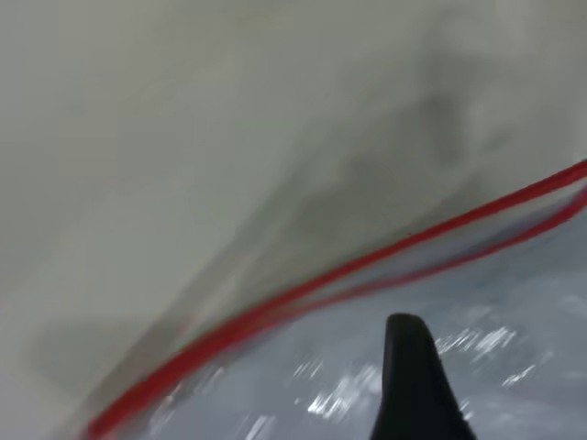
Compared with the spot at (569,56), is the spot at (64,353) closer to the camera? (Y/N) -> Y
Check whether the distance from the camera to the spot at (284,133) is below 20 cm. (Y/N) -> N
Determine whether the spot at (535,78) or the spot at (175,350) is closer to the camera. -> the spot at (175,350)
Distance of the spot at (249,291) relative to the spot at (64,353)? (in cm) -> 10.1 cm
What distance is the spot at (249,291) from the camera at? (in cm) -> 32.4 cm
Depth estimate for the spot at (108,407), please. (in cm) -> 29.4 cm
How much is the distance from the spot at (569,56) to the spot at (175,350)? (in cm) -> 33.3 cm
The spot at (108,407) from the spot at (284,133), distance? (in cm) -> 18.4 cm
